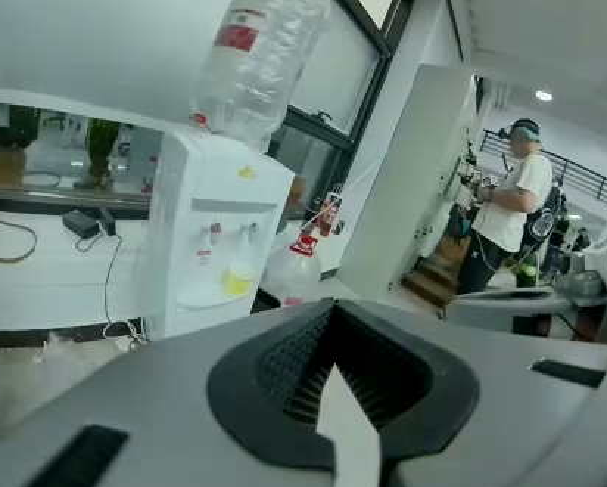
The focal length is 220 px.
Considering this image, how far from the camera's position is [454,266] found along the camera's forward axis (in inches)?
88.00

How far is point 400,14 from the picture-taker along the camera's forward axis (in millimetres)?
1100

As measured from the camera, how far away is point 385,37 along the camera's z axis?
46.00 inches

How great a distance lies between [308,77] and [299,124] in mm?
294

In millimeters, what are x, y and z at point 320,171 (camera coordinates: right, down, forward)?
(130, -570, 1710)

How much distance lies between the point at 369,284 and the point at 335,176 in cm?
90.9

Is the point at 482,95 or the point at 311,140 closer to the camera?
the point at 311,140

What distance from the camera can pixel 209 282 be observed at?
66.0 cm

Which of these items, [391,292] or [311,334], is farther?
[391,292]

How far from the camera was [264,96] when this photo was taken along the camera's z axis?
1.469 feet

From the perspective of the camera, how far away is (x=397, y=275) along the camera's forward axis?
5.651 ft

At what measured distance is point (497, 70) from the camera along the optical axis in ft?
4.80

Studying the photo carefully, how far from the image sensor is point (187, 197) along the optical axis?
44.4 cm

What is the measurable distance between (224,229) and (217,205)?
9.3cm

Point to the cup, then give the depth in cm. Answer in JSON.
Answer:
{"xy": [239, 281], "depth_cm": 66.8}

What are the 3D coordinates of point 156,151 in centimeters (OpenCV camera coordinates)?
(-70.8, -40.1, 91.1)

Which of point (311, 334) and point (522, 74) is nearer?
point (311, 334)

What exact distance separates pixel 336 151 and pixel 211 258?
1.40 meters
